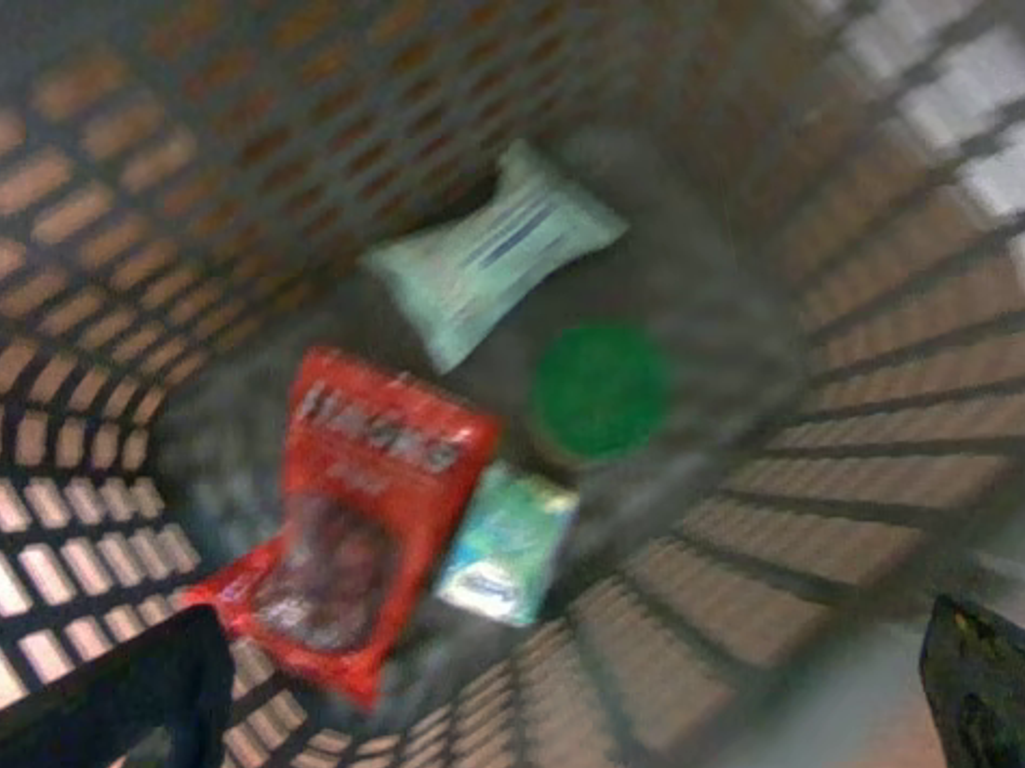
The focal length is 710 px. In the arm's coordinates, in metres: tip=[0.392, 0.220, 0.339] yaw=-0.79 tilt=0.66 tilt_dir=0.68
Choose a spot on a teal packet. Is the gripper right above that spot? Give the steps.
Teal packet: pixel (496, 576)
Where the gripper would land: (536, 562)
Offset right in the picture ≈ -0.020 m
Offset up in the picture ≈ -0.008 m
Picture right, in the arm's axes = (cos(yaw), sin(yaw)) = (cos(-0.79), sin(-0.79)) = (0.704, -0.710)
Picture up, in the arm's axes = (-sin(yaw), cos(yaw)) = (0.710, 0.704)
Move = offset right · picture right + offset up · picture up = -0.020 · (0.704, -0.710) + (-0.008) · (0.710, 0.704) = (-0.020, 0.009) m
New position = tip + move = (0.392, 0.220) + (-0.020, 0.009) = (0.372, 0.229) m
Distance to move = √((-0.020)² + 0.009²) = 0.022 m
Lined up (within 0.02 m)? 0.022 ≥ 0.02, so no
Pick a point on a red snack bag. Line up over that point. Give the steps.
Red snack bag: pixel (390, 446)
Where the gripper would land: (536, 562)
Offset right in the picture ≈ -0.080 m
Offset up in the picture ≈ 0.060 m
Picture right, in the arm's axes = (cos(yaw), sin(yaw)) = (cos(-0.79), sin(-0.79)) = (0.704, -0.710)
Picture up, in the arm's axes = (-sin(yaw), cos(yaw)) = (0.710, 0.704)
Move = offset right · picture right + offset up · picture up = -0.080 · (0.704, -0.710) + 0.060 · (0.710, 0.704) = (-0.014, 0.099) m
New position = tip + move = (0.392, 0.220) + (-0.014, 0.099) = (0.378, 0.319) m
Distance to move = √((-0.014)² + 0.099²) = 0.100 m
Lined up before moving (within 0.02 m)? 0.100 ≥ 0.02, so no
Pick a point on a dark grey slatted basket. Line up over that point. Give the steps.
Dark grey slatted basket: pixel (937, 184)
Where the gripper would land: (536, 562)
Offset right in the picture ≈ 0.156 m
Offset up in the picture ≈ 0.154 m
Picture right, in the arm's axes = (cos(yaw), sin(yaw)) = (cos(-0.79), sin(-0.79)) = (0.704, -0.710)
Picture up, in the arm's axes = (-sin(yaw), cos(yaw)) = (0.710, 0.704)
Move = offset right · picture right + offset up · picture up = 0.156 · (0.704, -0.710) + 0.154 · (0.710, 0.704) = (0.219, -0.002) m
New position = tip + move = (0.392, 0.220) + (0.219, -0.002) = (0.611, 0.218) m
Distance to move = √(0.219² + (-0.002)²) = 0.219 m
Lined up before moving (within 0.02 m)? 0.219 ≥ 0.02, so no
